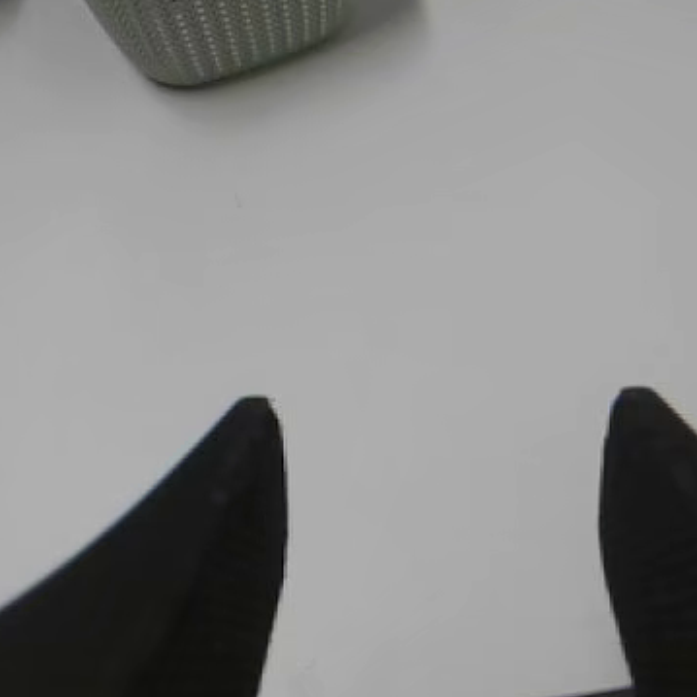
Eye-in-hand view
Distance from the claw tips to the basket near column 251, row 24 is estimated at thirty-nine centimetres.
